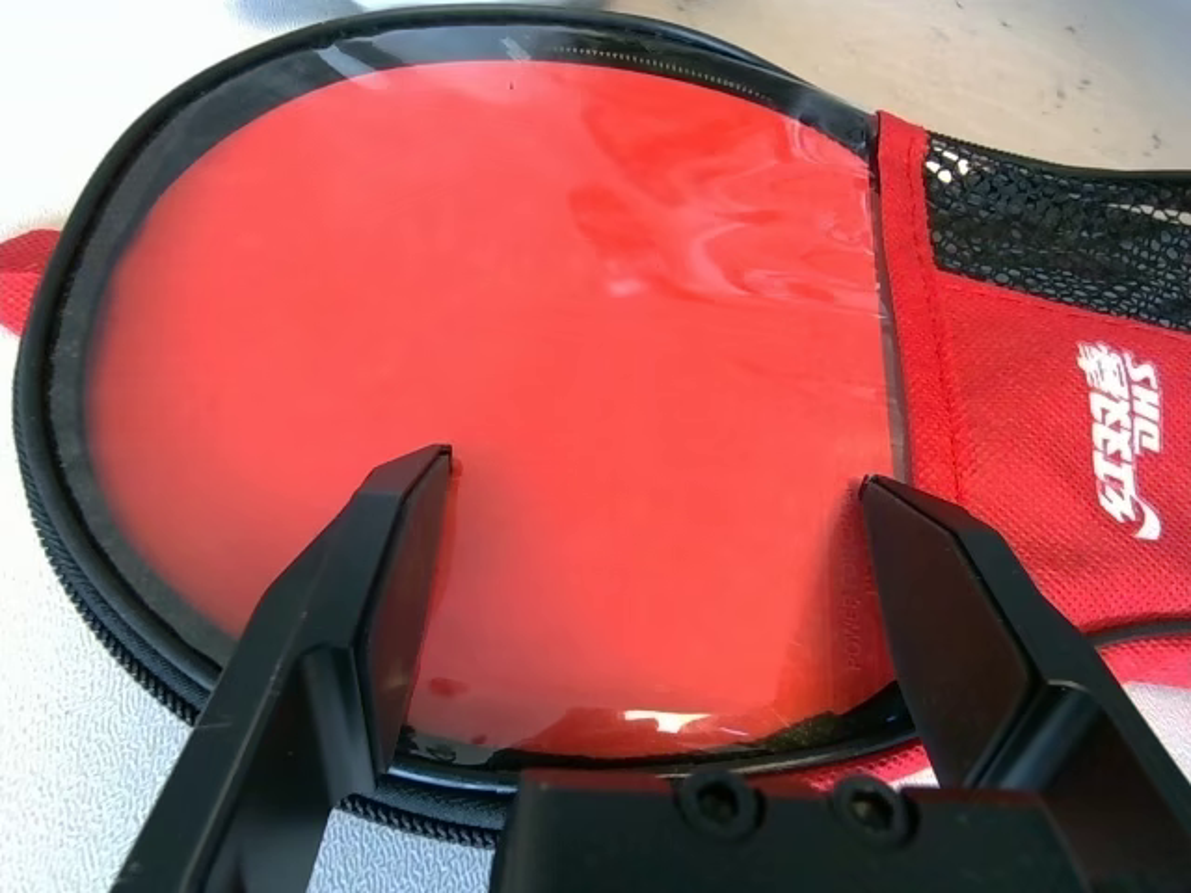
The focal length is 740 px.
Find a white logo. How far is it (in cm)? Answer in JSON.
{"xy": [1126, 399], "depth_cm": 15.6}
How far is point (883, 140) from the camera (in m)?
0.173
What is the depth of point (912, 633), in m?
0.105
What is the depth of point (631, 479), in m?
0.130
